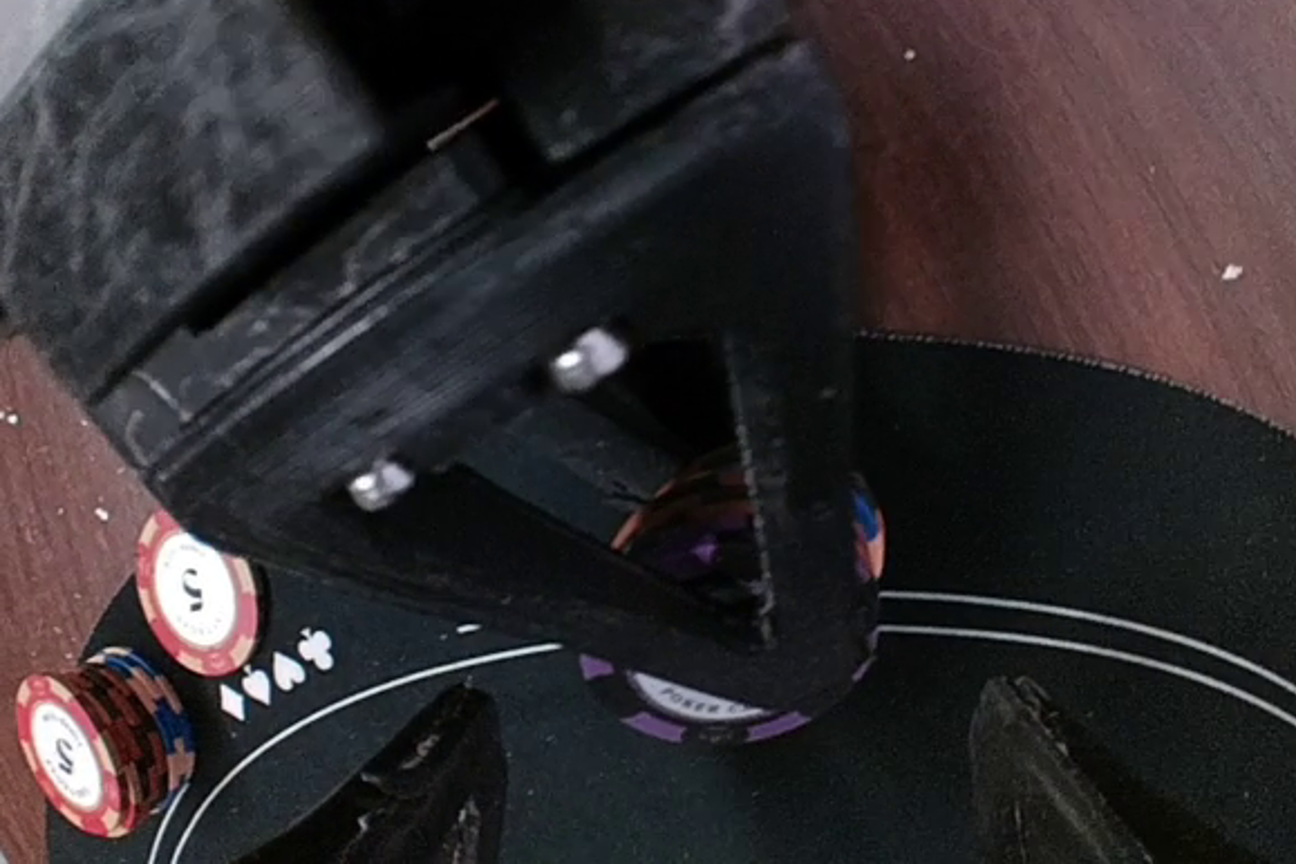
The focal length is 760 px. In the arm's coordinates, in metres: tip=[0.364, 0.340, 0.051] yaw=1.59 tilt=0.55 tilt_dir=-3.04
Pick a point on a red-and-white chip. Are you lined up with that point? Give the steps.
Red-and-white chip: at (202, 596)
Where the gripper would land: (740, 714)
Offset right in the image: about -0.119 m
Offset up in the image: about 0.002 m
Image right, in the arm's axes = (cos(yaw), sin(yaw)) = (cos(1.59), sin(1.59)) = (-0.019, 1.000)
Image up, in the arm's axes = (-sin(yaw), cos(yaw)) = (-1.000, -0.019)
Move = offset right * image right + offset up * image up = -0.119 * (-0.019, 1.000) + 0.002 * (-1.000, -0.019) = (0.000, -0.119) m
Target = tip + move = (0.364, 0.340) + (0.000, -0.119) = (0.364, 0.221) m
Distance to move = sqrt(0.000^2 + (-0.119)^2) = 0.119 m
Lined up (within 0.02 m)? 0.119 >= 0.02, so no
